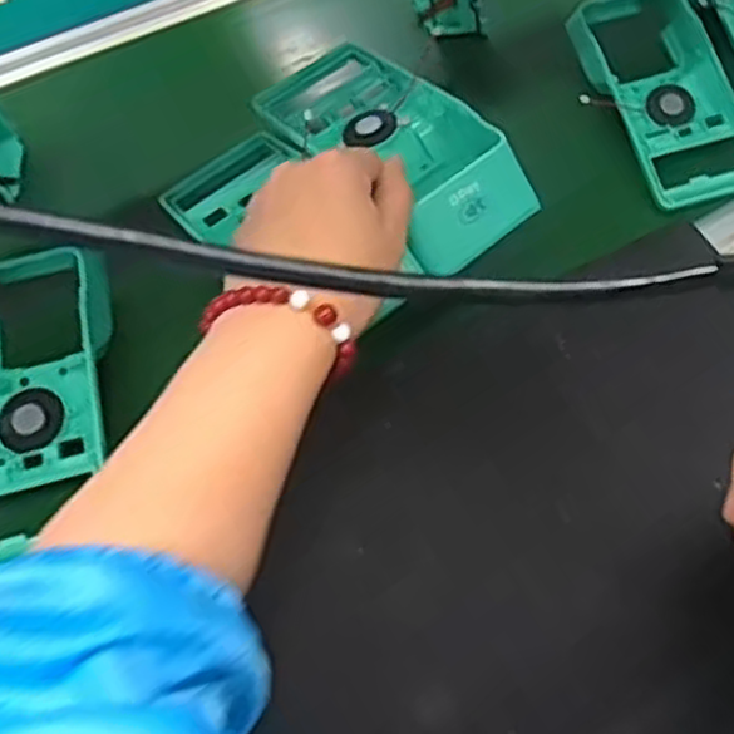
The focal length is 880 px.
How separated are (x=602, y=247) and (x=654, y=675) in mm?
284

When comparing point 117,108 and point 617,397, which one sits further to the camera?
point 117,108

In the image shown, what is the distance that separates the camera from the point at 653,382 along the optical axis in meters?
0.449

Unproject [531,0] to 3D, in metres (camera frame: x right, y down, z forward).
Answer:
(0.177, -0.397, 0.901)

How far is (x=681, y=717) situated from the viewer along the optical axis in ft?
1.239

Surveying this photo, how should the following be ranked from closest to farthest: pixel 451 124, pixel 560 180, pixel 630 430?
pixel 630 430 → pixel 451 124 → pixel 560 180

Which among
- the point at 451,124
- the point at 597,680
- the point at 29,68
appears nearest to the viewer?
the point at 597,680

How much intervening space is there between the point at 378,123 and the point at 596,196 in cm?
15.8

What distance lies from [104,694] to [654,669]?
0.240 metres

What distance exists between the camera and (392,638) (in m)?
0.414

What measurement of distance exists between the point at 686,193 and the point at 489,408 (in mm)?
208

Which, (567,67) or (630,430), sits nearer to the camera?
(630,430)

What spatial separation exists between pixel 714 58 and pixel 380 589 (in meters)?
0.409

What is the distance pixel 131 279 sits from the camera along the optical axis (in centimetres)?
58.1

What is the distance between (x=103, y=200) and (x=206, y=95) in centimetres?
18.3

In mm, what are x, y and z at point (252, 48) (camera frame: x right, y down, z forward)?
(-144, -417, 1151)

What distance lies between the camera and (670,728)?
37.6 centimetres

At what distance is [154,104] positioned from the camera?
1.143 meters

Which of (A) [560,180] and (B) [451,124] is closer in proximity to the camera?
(B) [451,124]

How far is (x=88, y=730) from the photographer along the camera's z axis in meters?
0.251

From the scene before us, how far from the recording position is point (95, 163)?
1.146 m

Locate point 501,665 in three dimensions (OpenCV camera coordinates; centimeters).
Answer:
(6.2, 13.0, 40.3)

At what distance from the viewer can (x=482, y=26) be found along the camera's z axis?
0.663m
